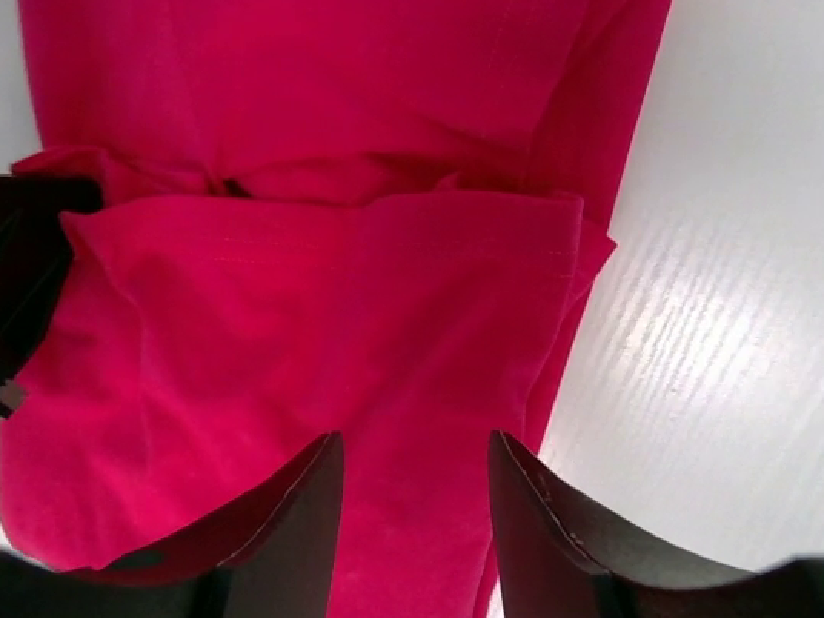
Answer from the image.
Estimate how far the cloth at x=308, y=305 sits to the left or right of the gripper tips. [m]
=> Left: 0.040 m
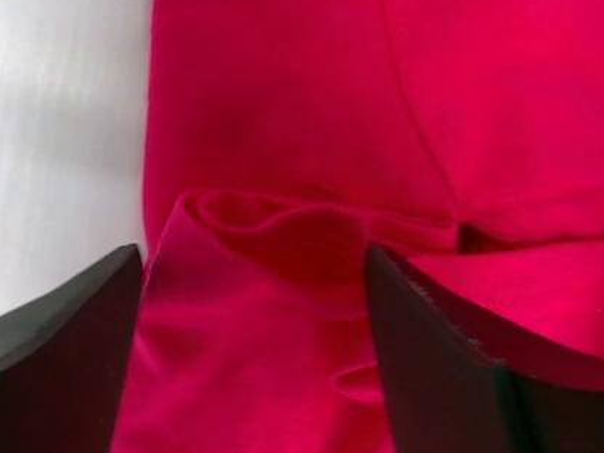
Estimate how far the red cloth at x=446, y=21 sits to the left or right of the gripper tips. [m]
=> Right: 0.059 m
